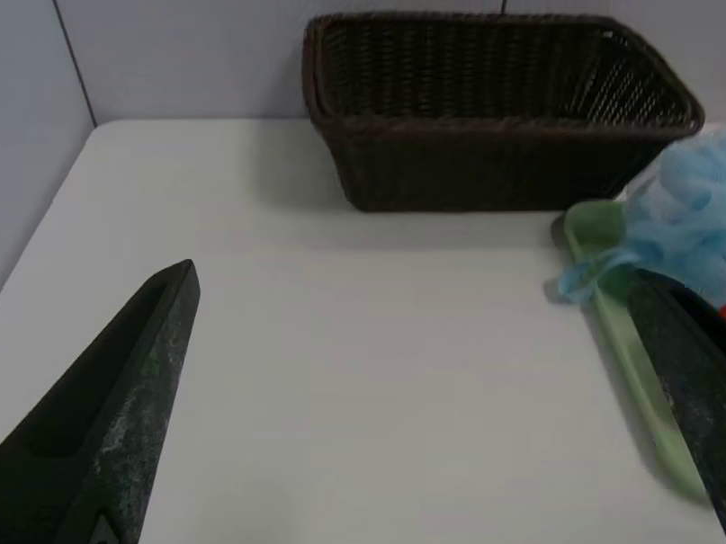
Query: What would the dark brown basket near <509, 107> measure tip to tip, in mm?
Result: 286 millimeters
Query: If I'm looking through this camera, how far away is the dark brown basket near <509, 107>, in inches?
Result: 22.5 inches
